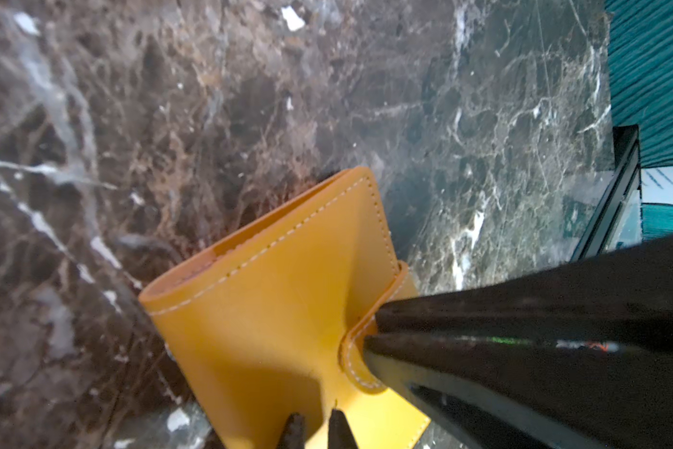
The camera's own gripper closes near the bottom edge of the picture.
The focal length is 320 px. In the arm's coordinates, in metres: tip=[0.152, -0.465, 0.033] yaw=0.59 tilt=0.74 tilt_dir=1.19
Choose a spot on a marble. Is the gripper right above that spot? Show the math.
Marble: pixel (97, 112)
Going straight down, the gripper lands at: (277, 403)
Offset right in the picture: about -0.048 m
Offset up in the picture: about 0.080 m
Picture right, in the arm's axes = (cos(yaw), sin(yaw)) = (cos(0.59), sin(0.59)) = (0.831, 0.556)
Picture up, in the arm's axes = (-sin(yaw), cos(yaw)) = (-0.556, 0.831)
Move = offset right * picture right + offset up * picture up = -0.048 * (0.831, 0.556) + 0.080 * (-0.556, 0.831) = (-0.084, 0.040) m
New position = tip + move = (0.152, -0.465) + (-0.084, 0.040) = (0.068, -0.425) m
Length of the move = sqrt((-0.084)^2 + 0.040^2) = 0.093 m
Lined up (within 0.02 m)? 0.093 >= 0.02, so no
